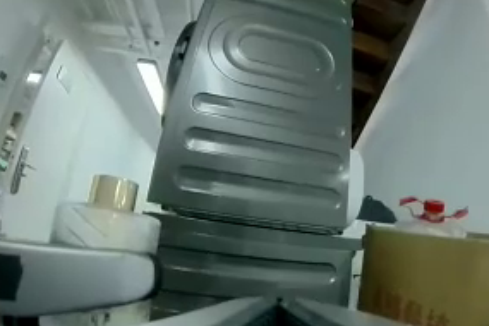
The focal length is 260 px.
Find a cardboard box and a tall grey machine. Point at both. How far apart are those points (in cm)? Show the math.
Cardboard box: at (434, 283), depth ≈ 55.3 cm
Tall grey machine: at (251, 165), depth ≈ 58.4 cm
Offset across the image ≈ 52.9 cm
Depth offset = 58.4 - 55.3 = 3.1 cm
Distance = √(offset across the image² + depth offset²) = √(52.9² + 3.1²) = 53.0 cm
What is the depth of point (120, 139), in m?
3.147
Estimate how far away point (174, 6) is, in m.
1.836
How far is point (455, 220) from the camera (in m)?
0.629
